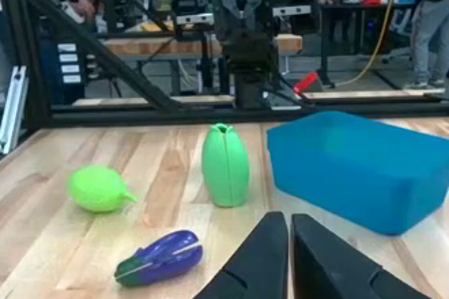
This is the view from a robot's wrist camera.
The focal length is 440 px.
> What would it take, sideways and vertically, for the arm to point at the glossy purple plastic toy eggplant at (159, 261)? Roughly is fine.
9 centimeters left; 15 centimeters down.
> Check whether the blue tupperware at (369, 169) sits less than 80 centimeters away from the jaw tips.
Yes.
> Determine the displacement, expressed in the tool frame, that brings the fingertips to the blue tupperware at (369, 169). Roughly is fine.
10 centimeters right; 10 centimeters down; 29 centimeters forward.
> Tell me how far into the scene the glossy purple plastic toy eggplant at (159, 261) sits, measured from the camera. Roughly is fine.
Approximately 36 centimeters.
